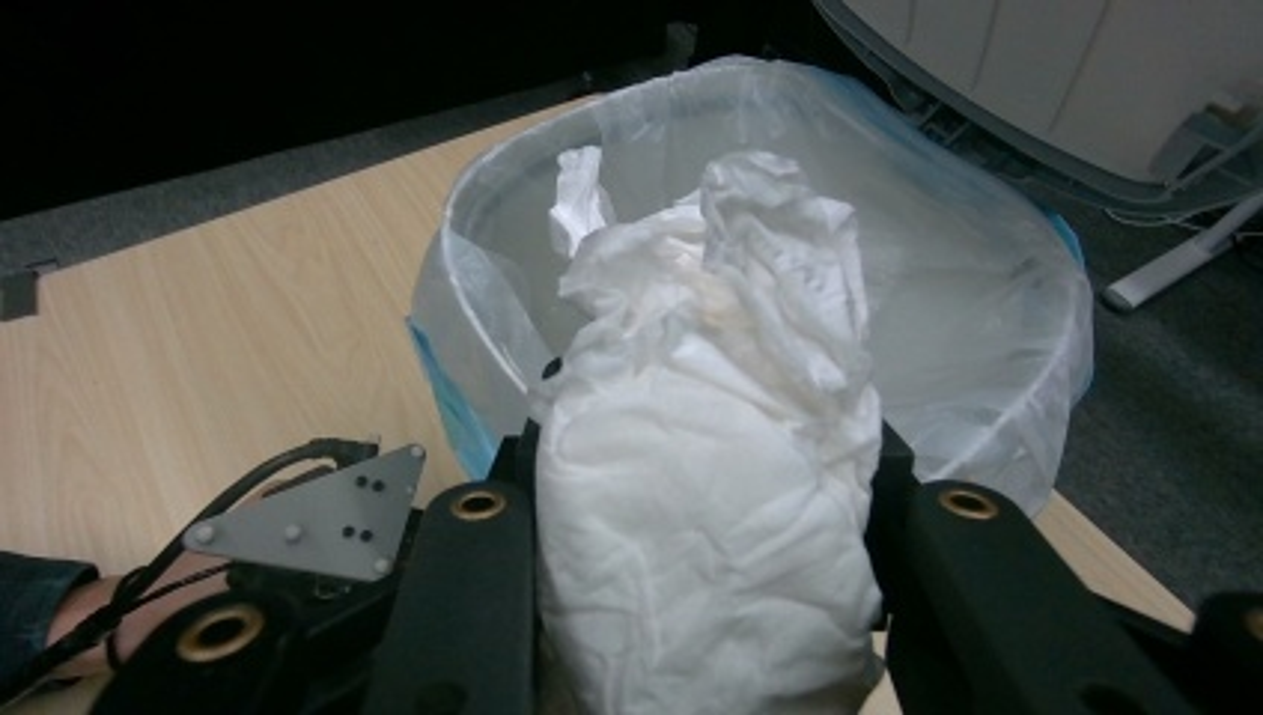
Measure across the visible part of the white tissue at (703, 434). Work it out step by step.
Real size ~ 4.1 cm
Edge pixels: (541, 438), (877, 430)
Size in pixels = sqrt((877 - 541)**2 + (438 - 430)**2) = 336 px
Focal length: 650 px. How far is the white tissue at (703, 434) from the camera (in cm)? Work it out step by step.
Distance from the camera = focal length * real size / size in pixels = 650 * 4.1 / 336 = 7.9 cm
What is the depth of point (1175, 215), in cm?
20.9
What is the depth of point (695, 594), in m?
0.069
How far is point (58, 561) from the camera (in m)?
0.319
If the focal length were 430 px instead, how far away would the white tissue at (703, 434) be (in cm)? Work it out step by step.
Distance from the camera = focal length * real size / size in pixels = 430 * 4.1 / 336 = 5.2 cm
